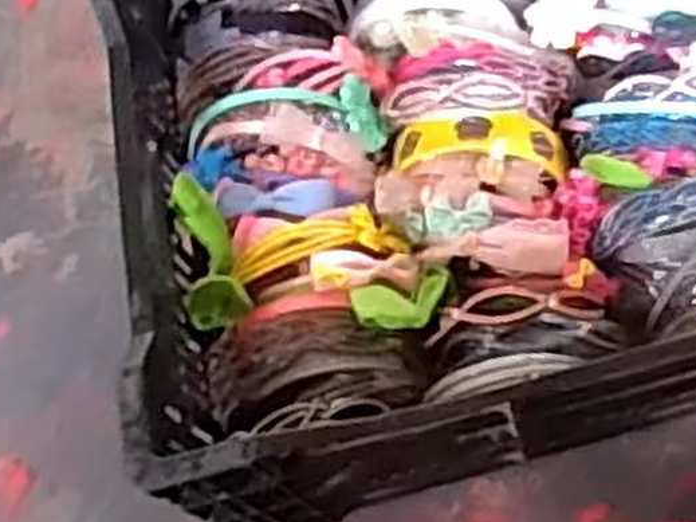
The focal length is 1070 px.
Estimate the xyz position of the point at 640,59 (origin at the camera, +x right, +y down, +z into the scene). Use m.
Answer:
(0.210, -0.145, 0.741)

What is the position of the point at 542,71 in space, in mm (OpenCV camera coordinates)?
(141, -137, 760)

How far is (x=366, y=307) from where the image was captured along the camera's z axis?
2.240 feet

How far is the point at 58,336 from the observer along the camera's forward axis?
0.942 m

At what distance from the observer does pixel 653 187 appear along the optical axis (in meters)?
0.694

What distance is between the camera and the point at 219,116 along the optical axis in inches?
30.67

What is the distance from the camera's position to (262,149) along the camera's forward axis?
31.01 inches

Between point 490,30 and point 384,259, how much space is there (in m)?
0.182

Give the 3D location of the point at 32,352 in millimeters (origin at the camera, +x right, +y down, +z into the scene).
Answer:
(-243, 69, 943)

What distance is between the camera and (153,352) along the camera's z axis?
668 mm

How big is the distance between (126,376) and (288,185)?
18.9 centimetres

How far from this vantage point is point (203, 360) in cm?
75.1

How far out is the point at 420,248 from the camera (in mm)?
748

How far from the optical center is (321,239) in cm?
73.2
